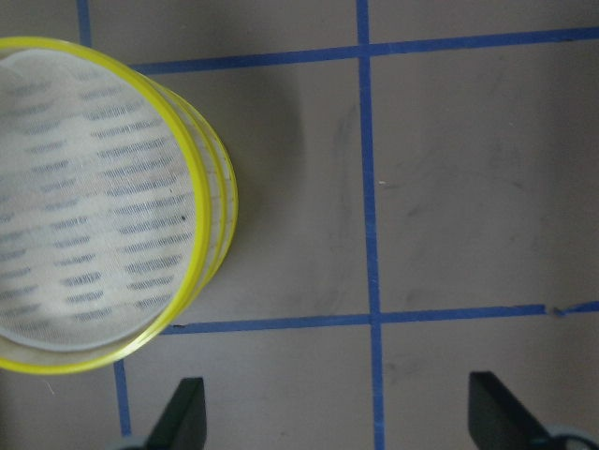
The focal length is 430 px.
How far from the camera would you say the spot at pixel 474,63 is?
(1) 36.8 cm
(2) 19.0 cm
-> 1
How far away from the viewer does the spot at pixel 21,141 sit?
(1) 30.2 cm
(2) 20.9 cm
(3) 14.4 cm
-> 1
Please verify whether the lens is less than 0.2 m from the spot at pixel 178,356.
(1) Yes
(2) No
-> 2
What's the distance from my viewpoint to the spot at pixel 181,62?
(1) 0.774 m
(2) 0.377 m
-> 2
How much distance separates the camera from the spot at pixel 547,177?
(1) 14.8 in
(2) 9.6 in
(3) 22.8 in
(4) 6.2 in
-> 1
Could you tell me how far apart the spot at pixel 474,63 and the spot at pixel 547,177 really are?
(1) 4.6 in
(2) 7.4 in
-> 1
